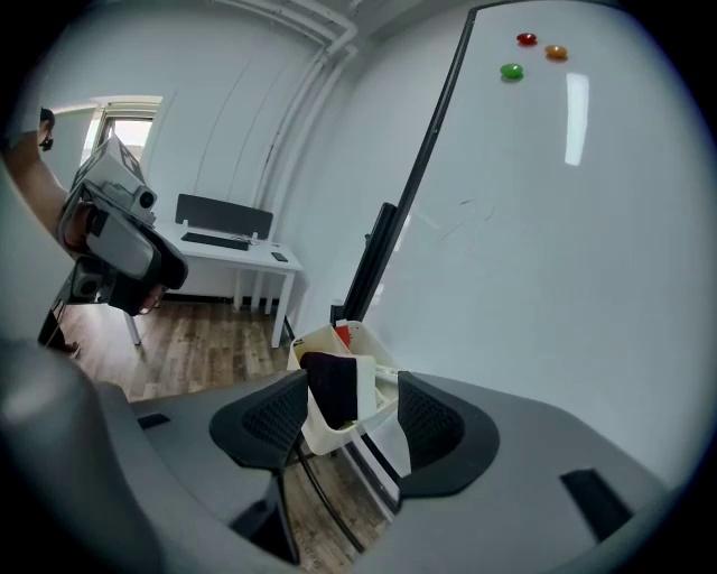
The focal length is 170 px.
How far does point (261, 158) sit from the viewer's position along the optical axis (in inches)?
42.72

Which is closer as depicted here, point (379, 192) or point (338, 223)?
point (379, 192)

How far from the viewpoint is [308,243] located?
4.187ft

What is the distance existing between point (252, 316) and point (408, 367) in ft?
5.571

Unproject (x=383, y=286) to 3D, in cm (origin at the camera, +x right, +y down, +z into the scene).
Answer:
(3.5, -0.2, 21.6)

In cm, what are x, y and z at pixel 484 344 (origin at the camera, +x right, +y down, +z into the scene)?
(10.8, 4.8, 11.8)

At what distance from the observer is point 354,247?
0.836 metres

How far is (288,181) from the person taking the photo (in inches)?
50.14

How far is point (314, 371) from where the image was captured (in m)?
0.141

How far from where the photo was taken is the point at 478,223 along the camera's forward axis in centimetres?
12.9

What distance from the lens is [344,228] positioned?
920 mm

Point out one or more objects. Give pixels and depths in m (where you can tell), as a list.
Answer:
- whiteboard (538, 225)
- white desk (230, 252): 0.879 m
- box (326, 436): 0.119 m
- eraser (334, 387): 0.128 m

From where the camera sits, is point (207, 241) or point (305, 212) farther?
point (305, 212)

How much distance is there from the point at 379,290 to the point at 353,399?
0.137 m

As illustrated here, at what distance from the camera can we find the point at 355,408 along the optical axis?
116 millimetres

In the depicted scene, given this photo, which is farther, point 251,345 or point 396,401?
point 251,345

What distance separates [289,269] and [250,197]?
31.46 inches

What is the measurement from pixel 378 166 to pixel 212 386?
158.4 cm
